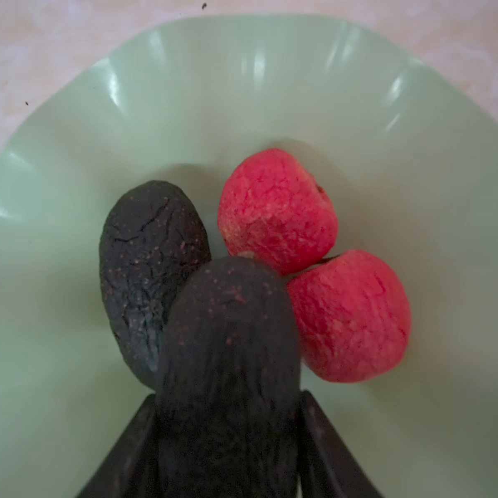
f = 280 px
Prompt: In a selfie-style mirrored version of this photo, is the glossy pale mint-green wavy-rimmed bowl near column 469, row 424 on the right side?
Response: No

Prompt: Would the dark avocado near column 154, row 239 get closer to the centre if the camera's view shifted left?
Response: Yes

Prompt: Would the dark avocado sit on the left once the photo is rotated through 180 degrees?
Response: No

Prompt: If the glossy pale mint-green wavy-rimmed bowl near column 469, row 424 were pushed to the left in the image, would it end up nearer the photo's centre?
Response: Yes

